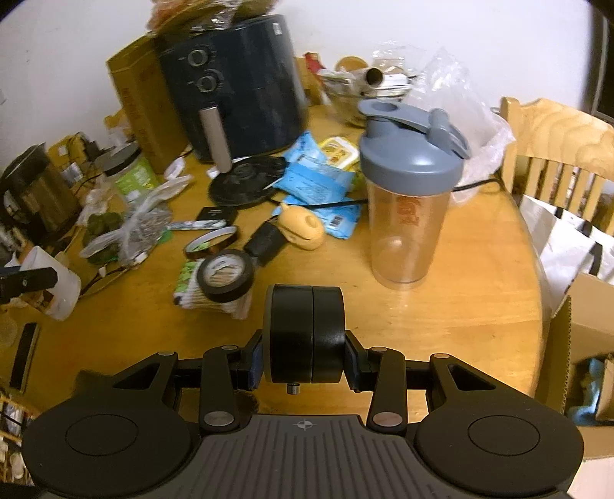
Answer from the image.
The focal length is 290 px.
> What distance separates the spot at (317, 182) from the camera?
0.399m
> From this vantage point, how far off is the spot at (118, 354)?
0.328m
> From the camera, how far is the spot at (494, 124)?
0.323m
